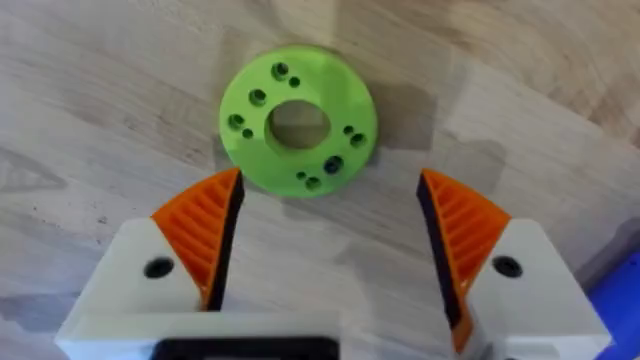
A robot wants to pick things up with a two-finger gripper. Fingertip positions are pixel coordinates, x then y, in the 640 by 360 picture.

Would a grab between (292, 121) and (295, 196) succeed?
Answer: Yes

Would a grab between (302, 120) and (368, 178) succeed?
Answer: Yes

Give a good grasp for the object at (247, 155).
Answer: [[304, 115], [314, 200]]

